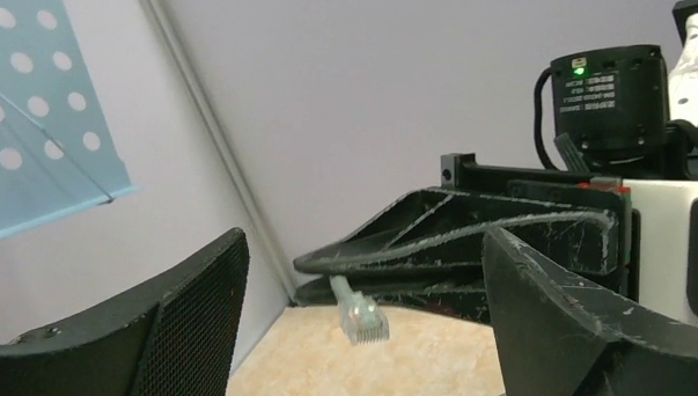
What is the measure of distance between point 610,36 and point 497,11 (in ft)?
0.51

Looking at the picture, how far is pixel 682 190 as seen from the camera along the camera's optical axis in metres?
0.17

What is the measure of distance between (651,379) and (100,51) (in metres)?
0.93

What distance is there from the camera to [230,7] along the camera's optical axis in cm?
86.5

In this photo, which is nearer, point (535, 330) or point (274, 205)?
point (535, 330)

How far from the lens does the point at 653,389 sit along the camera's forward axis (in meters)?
0.06

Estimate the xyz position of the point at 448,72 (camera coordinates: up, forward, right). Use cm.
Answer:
(19.4, 75.7, 15.4)

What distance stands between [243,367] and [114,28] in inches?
25.13

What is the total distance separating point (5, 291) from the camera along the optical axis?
0.66 metres

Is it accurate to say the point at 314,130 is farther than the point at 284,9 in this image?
Yes

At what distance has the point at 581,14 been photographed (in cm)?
64.6

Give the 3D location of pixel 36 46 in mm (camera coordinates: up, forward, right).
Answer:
(150, 495, -309)

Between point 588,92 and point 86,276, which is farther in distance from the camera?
point 86,276

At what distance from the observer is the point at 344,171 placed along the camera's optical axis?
919 mm

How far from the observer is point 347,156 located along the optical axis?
2.959 feet

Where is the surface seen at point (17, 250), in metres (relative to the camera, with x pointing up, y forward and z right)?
(-0.069, 0.678, -0.440)

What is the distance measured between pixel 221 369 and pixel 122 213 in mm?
766

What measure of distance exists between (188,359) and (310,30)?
2.578ft

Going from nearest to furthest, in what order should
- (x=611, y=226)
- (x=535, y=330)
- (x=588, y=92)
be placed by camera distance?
(x=535, y=330)
(x=611, y=226)
(x=588, y=92)

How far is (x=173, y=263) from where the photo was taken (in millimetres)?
880

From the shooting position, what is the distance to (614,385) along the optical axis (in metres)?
0.07

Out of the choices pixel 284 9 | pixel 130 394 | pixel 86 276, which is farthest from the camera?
pixel 284 9

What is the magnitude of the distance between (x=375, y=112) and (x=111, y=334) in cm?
78.6
